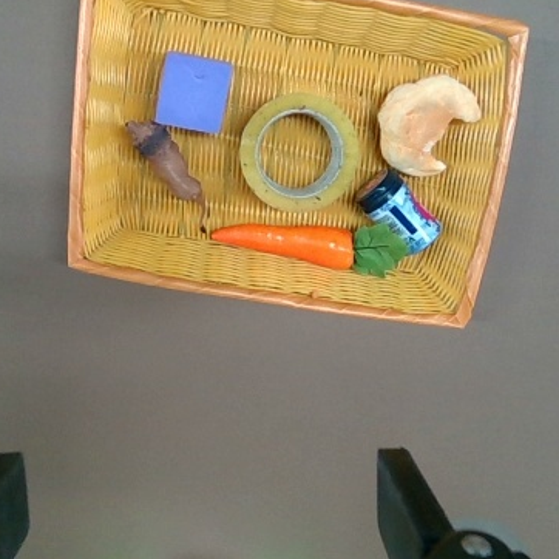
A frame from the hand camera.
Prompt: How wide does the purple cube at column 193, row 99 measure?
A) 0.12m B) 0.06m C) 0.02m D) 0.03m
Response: B) 0.06m

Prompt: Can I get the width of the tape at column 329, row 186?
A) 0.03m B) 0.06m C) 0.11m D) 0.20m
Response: C) 0.11m

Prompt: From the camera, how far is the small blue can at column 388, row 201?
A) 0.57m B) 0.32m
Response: A) 0.57m

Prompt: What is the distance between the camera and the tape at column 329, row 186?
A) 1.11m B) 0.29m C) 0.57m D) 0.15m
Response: C) 0.57m

